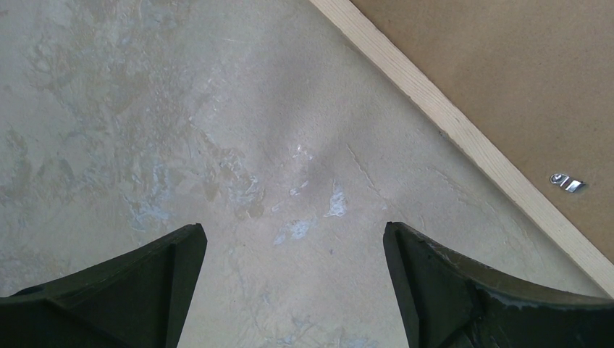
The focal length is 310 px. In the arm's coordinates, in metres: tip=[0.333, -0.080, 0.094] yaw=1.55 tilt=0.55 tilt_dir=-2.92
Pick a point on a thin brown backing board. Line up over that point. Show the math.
Thin brown backing board: pixel (515, 57)
Spot straight below the gripper: (316, 179)
Gap right in the picture ≈ 0.118 m
Gap up in the picture ≈ 0.082 m
Picture right, in the arm's axes = (cos(yaw), sin(yaw)) = (cos(1.55), sin(1.55)) = (0.021, 1.000)
Picture up, in the arm's axes = (-sin(yaw), cos(yaw)) = (-1.000, 0.021)
Move = gap right * picture right + gap up * picture up = 0.118 * (0.021, 1.000) + 0.082 * (-1.000, 0.021) = (-0.080, 0.120) m
Target = tip + move = (0.333, -0.080) + (-0.080, 0.120) = (0.253, 0.040) m
Distance to move = sqrt((-0.080)^2 + 0.120^2) = 0.144 m
Already lined up (within 0.02 m)? 0.144 >= 0.02, so no
